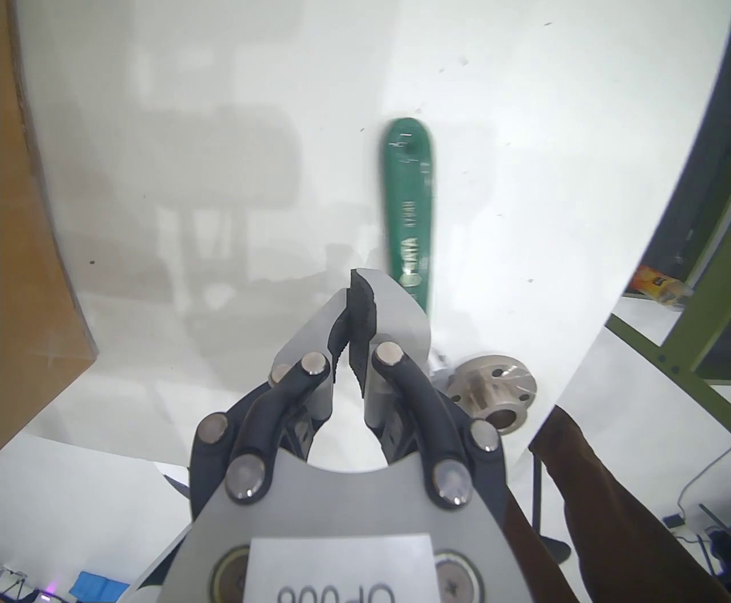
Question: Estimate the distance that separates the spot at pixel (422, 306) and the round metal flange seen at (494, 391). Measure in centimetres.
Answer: I'd say 7.0 centimetres.

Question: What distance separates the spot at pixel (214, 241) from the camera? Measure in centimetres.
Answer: It's about 13.7 centimetres away.

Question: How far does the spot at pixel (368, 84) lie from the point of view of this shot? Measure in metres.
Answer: Depth: 0.104 metres.

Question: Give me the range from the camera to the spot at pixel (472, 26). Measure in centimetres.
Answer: I'd estimate 9.3 centimetres.

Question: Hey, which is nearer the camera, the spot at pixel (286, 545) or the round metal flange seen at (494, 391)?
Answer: It looks like the spot at pixel (286, 545) is nearer.

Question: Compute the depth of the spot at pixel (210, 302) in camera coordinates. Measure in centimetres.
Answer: 15.4 centimetres.

